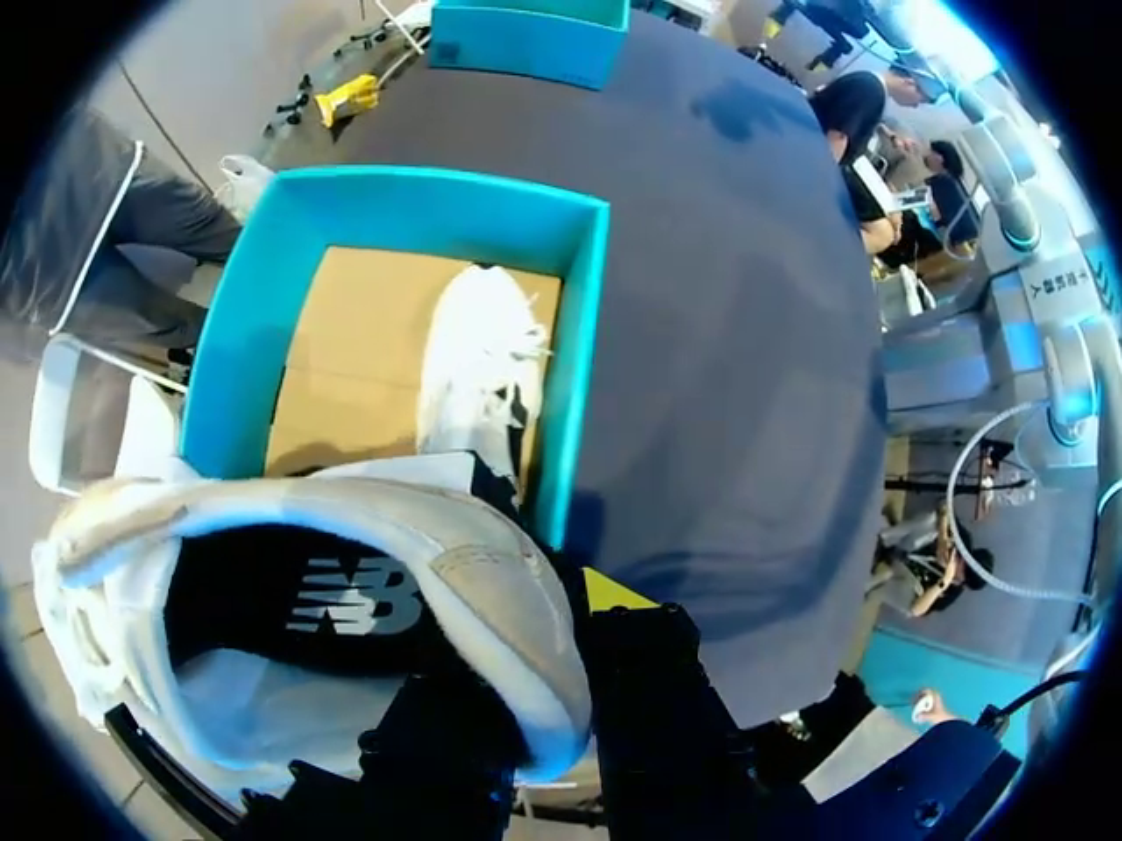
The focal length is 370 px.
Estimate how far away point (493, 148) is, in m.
0.381
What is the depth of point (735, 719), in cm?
39.9
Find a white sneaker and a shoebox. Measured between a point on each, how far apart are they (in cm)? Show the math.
White sneaker: at (484, 349), depth ≈ 27.9 cm
Shoebox: at (305, 375), depth ≈ 31.7 cm
Offset in the image plane ≈ 20.4 cm
Depth offset = 31.7 - 27.9 = 3.8 cm
Distance = √(offset in the image plane² + depth offset²) = √(20.4² + 3.8²) = 20.8 cm
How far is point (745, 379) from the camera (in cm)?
42.5
